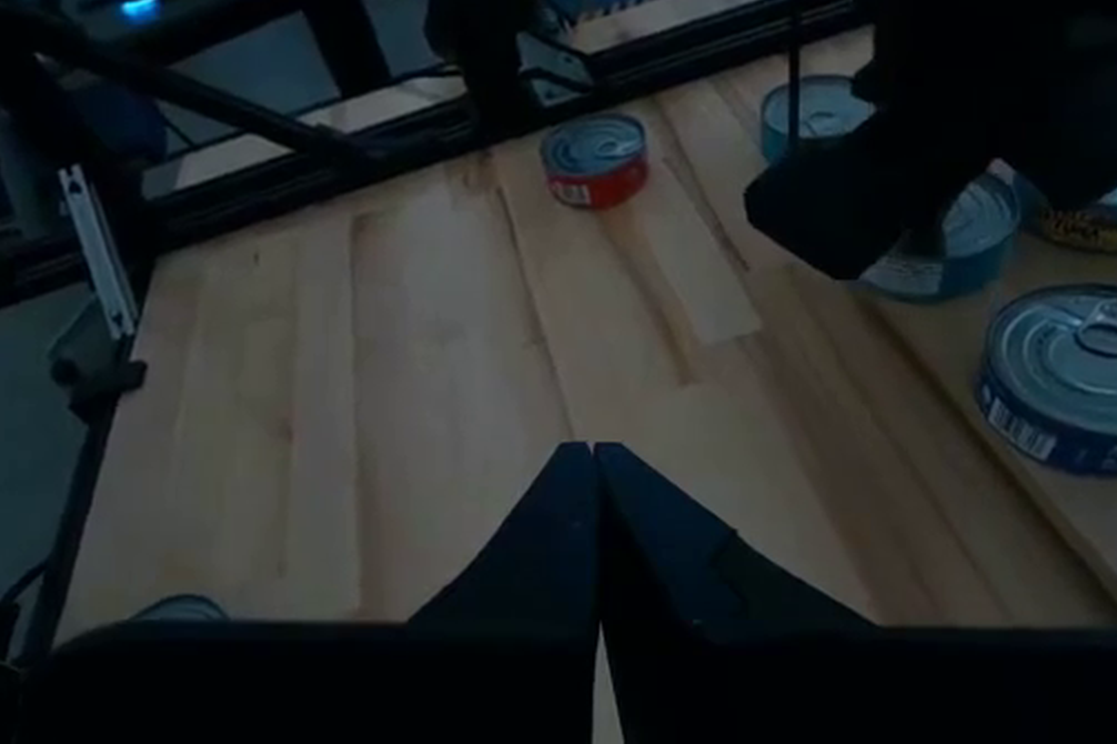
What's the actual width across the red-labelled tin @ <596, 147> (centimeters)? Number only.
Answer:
7.9
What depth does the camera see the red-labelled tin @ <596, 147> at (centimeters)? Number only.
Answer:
58.4
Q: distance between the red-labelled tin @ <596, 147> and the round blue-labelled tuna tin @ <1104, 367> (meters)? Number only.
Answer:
0.378
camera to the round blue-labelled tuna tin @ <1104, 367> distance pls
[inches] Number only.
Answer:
11.9
